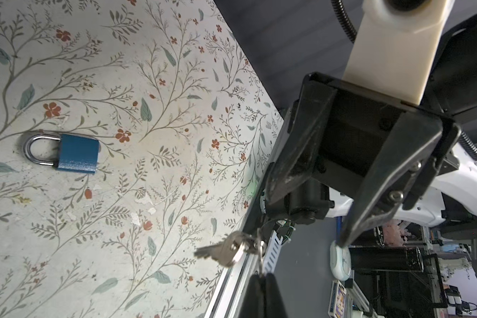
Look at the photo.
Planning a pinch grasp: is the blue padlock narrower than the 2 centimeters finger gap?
No.
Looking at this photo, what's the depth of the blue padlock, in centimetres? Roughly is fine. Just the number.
26
